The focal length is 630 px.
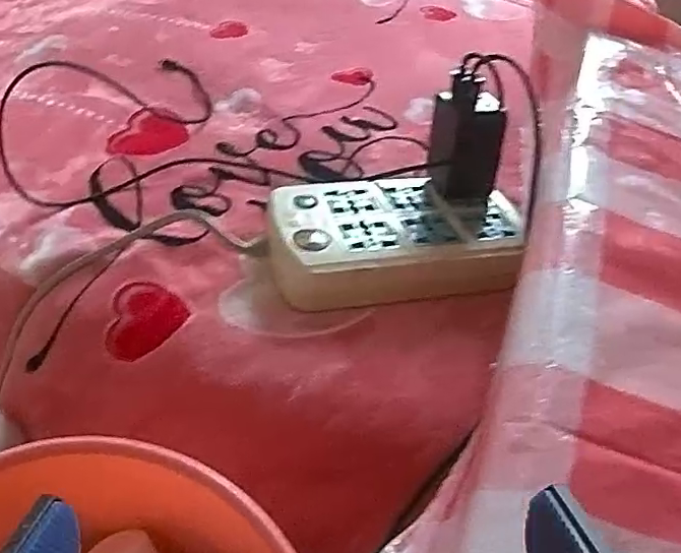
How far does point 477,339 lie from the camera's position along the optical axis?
1.160 feet

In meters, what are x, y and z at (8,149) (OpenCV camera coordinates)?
(-0.310, -0.126, 0.523)

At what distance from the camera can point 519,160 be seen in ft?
1.555

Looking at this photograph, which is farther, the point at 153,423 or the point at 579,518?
the point at 153,423

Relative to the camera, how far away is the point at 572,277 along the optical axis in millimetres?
255

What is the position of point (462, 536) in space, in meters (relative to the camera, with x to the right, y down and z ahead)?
(0.039, 0.080, 0.181)

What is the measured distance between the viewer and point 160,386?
33.0cm

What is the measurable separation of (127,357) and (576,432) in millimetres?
249

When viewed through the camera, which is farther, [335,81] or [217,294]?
[335,81]

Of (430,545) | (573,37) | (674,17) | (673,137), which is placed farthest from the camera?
(674,17)

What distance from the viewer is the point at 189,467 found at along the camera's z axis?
0.255m

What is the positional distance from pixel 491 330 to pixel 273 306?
12.9cm

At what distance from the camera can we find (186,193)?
0.465m

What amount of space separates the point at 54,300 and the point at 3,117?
32.2 cm

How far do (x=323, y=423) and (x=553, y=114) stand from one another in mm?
244

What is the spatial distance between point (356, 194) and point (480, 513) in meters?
0.274

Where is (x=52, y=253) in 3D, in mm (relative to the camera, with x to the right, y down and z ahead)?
(-199, -19, 400)

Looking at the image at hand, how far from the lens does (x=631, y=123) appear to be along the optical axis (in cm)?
36.1

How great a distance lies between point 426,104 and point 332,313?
293 mm

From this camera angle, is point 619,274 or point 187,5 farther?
point 187,5

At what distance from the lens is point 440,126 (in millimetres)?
412

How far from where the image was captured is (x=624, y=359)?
225 mm

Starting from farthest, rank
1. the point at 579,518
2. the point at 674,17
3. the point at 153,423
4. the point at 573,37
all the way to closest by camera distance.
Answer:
the point at 674,17 → the point at 573,37 → the point at 153,423 → the point at 579,518
